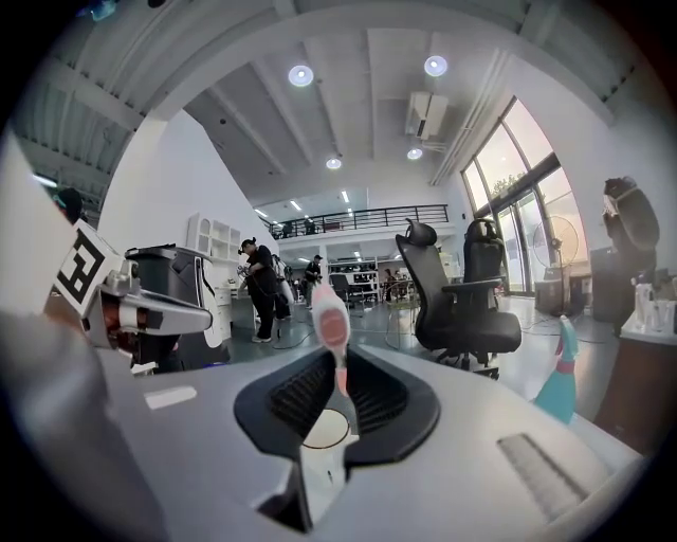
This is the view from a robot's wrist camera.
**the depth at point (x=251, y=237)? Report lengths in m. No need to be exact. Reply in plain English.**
Estimated at 3.3m.

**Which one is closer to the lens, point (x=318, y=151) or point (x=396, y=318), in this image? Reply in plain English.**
Point (x=396, y=318), I think.

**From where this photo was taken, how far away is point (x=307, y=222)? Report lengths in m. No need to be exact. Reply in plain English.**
Around 6.5m.

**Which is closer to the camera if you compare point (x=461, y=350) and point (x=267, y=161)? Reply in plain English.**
Point (x=461, y=350), by the look of it.

